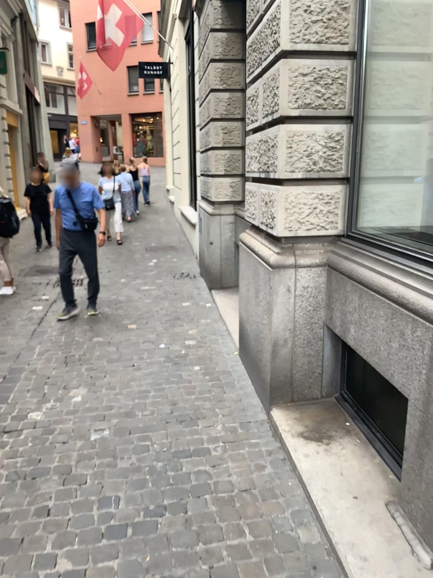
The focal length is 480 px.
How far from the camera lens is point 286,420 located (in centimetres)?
272

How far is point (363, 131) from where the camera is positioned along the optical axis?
2.68 meters

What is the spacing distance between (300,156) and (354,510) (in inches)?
67.8

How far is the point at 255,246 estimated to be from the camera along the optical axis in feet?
10.3

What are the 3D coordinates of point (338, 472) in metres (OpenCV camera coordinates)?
(0.57, 0.87, 2.24)

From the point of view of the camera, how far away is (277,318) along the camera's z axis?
9.06 feet

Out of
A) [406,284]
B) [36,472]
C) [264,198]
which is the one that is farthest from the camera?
[264,198]

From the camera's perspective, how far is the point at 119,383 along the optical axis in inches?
135

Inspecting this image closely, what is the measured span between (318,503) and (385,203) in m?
1.67

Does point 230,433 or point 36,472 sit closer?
point 36,472

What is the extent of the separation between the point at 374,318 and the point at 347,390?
78 centimetres

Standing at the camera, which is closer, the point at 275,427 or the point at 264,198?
the point at 275,427

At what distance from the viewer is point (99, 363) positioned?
150 inches

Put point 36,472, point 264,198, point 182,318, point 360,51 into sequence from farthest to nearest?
point 182,318, point 264,198, point 360,51, point 36,472

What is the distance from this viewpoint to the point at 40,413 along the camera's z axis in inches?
119

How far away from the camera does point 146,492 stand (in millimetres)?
2234

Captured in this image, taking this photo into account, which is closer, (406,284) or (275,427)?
(406,284)

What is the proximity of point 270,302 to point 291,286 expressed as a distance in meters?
0.17

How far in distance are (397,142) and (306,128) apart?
0.56 m

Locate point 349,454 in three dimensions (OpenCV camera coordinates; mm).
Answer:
(653, 833, 2363)

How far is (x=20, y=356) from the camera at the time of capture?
399 cm

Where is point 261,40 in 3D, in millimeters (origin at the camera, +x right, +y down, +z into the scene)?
(285, -1495, 3000)

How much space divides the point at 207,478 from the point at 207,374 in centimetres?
128
